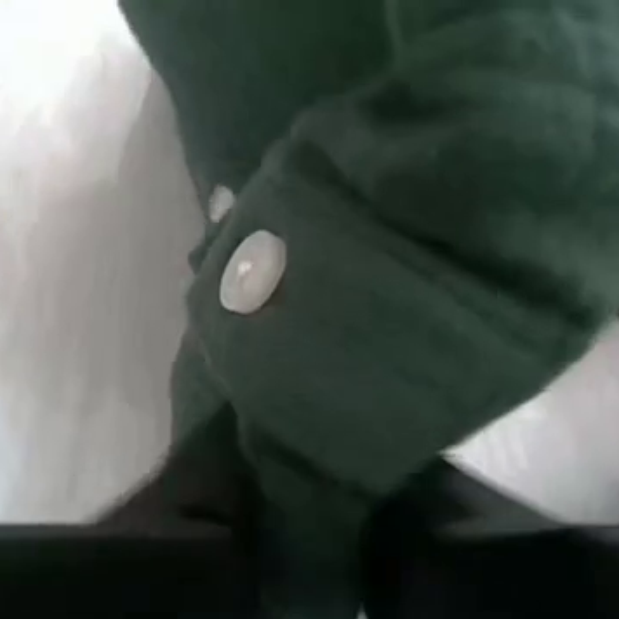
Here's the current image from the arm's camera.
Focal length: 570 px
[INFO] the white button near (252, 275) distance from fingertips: 3.7 centimeters
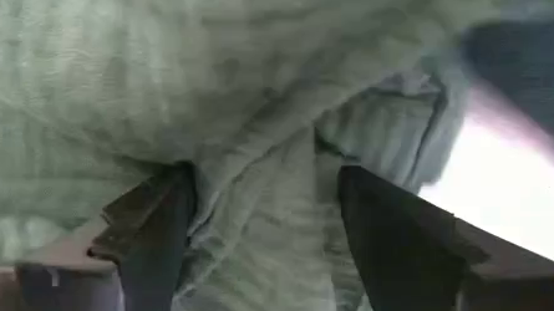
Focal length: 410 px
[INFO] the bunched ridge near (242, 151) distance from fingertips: 1.1 centimeters
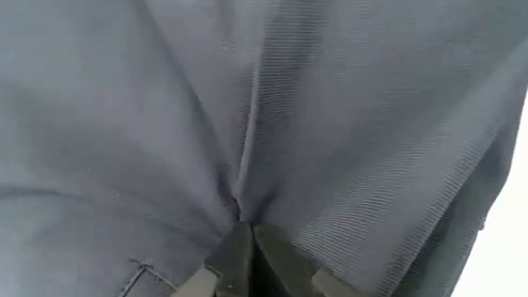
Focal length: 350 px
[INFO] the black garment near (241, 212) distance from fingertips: 0.8 centimeters
